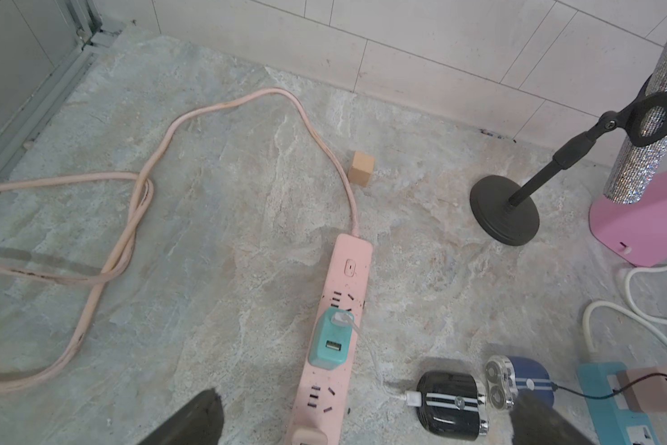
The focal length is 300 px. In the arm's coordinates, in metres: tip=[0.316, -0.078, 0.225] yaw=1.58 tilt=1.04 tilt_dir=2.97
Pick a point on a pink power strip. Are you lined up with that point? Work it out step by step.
Pink power strip: pixel (344, 282)
Where the gripper would land if lowered straight down: (296, 415)
Error right in the image ≈ 0.036 m
Error up in the image ≈ 0.115 m
Image right, in the arm's axes = (cos(yaw), sin(yaw)) = (cos(1.58), sin(1.58)) = (-0.009, 1.000)
Image up, in the arm's axes = (-sin(yaw), cos(yaw)) = (-1.000, -0.009)
Move = error right · image right + error up · image up = 0.036 · (-0.009, 1.000) + 0.115 · (-1.000, -0.009) = (-0.115, 0.035) m
Target = tip + move = (0.316, -0.078) + (-0.115, 0.035) = (0.201, -0.043) m
Length of the move = √((-0.115)² + 0.035²) = 0.120 m
Lined up (within 0.02 m)? 0.120 ≥ 0.02, so no
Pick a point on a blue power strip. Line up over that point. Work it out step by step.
Blue power strip: pixel (606, 426)
Where the gripper would land if lowered straight down: (296, 415)
Error right in the image ≈ 0.343 m
Error up in the image ≈ -0.008 m
Image right, in the arm's axes = (cos(yaw), sin(yaw)) = (cos(1.58), sin(1.58)) = (-0.009, 1.000)
Image up, in the arm's axes = (-sin(yaw), cos(yaw)) = (-1.000, -0.009)
Move = error right · image right + error up · image up = 0.343 · (-0.009, 1.000) + (-0.008) · (-1.000, -0.009) = (0.005, 0.343) m
Target = tip + move = (0.316, -0.078) + (0.005, 0.343) = (0.321, 0.265) m
Length of the move = √(0.005² + 0.343²) = 0.343 m
Lined up before the move (within 0.02 m)? 0.343 ≥ 0.02, so no
